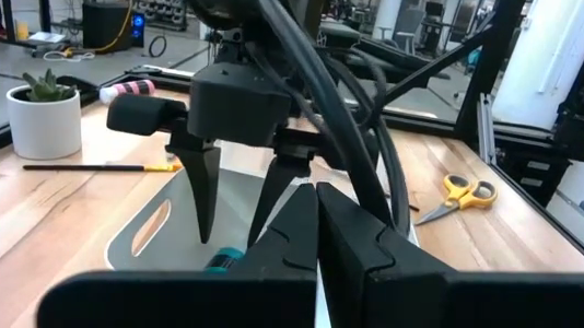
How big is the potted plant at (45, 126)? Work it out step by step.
Real span ≈ 10.1 cm
Opposite edges: (41, 76), (48, 159)
Span in the image = √((48 − 41)² + (159 − 76)²) = 83 px
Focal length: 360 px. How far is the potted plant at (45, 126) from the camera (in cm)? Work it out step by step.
Distance = focal length × real span ÷ span in the image = 360 × 10.1 ÷ 83 = 43.8 cm
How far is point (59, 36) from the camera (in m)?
3.826
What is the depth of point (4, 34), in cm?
376.7
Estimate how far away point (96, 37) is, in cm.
394.6
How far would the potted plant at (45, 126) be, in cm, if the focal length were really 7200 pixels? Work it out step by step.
Distance = focal length × real span ÷ span in the image = 7200 × 10.1 ÷ 83 = 876.1 cm
